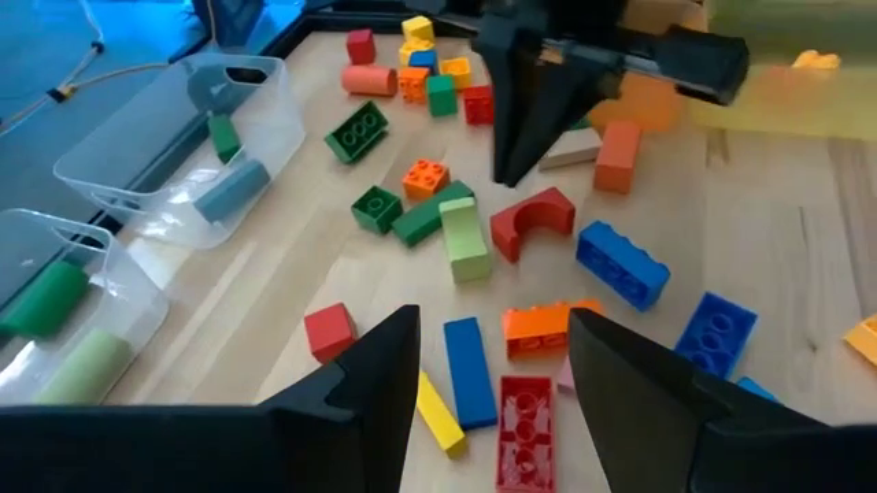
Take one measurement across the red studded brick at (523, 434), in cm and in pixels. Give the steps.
Physical size ≈ 3.1 cm
Edge pixels: (499, 434), (554, 434)
Size in pixels = 554 - 499 = 55 px
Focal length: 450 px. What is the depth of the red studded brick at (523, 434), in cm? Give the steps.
Depth = focal length · physical size / size in pixels = 450 · 3.1 / 55 = 25.4 cm
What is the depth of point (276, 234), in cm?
40.8
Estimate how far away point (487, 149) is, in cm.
43.9
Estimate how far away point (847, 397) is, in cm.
26.1
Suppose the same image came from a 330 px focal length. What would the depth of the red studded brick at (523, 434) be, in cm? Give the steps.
Depth = focal length · physical size / size in pixels = 330 · 3.1 / 55 = 18.6 cm
